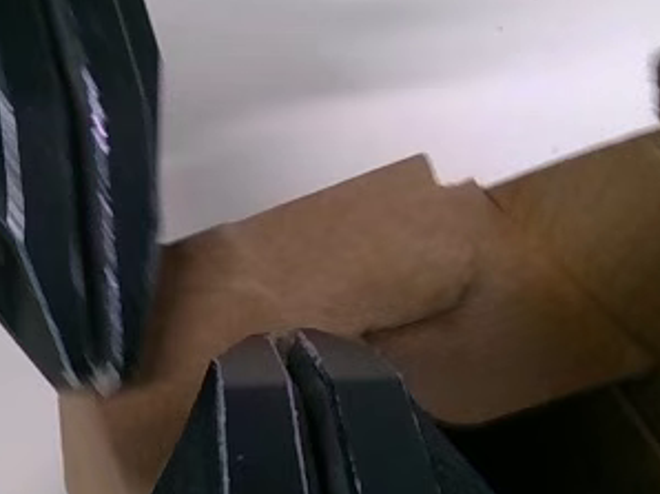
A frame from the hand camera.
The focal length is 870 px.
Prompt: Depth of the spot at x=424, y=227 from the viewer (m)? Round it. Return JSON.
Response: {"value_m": 0.12}

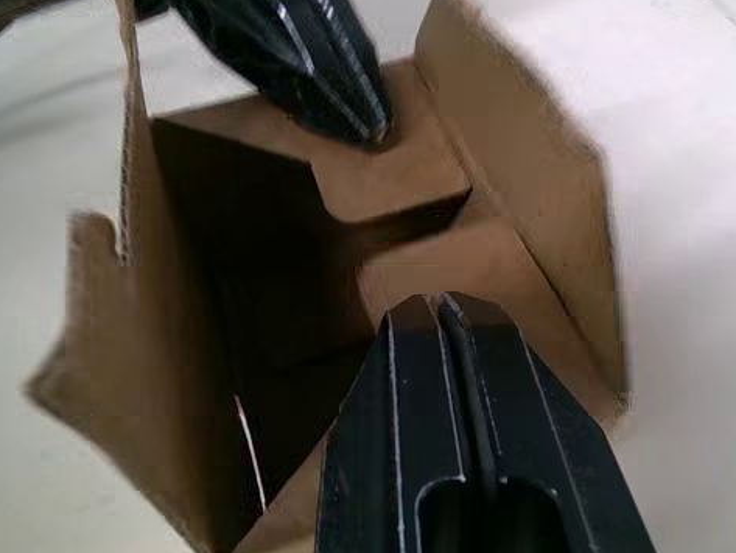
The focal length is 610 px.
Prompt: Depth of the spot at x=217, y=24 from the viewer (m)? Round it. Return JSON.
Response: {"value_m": 0.13}

